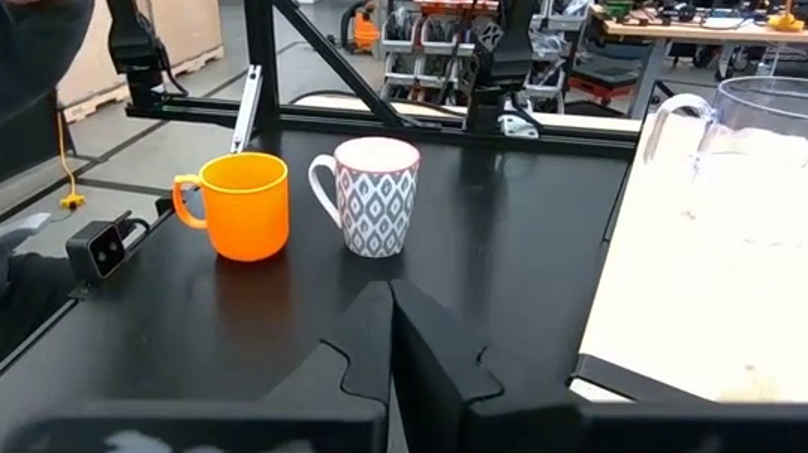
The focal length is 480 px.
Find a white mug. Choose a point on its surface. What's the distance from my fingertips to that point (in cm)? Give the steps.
Where the fingertips would meet: pixel (385, 298), depth ~ 10.9 cm
White mug: pixel (373, 193), depth ~ 44.7 cm
Forward = object depth - fingertip depth = 44.7 - 10.9 = 33.8 cm
Right of the fingertips ~ 2.1 cm
Down from the fingertips ~ -4.0 cm
Total distance = sqrt(forward**2 + right**2 + down**2) = sqrt(33.8**2 + 2.1**2 + (-4.0)**2) = 34.1 cm
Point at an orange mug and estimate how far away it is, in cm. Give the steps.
Pixel: (240, 205)
Edge pixels: (231, 154), (231, 259)
Size in the image = 259 - 154 = 105 px
Real size ~ 10.7 cm
Depth = focal length * real size / size in the image = 480 * 10.7 / 105 = 48.9 cm
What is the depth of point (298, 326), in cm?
41.5
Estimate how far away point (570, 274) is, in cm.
46.9
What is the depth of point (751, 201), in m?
0.234
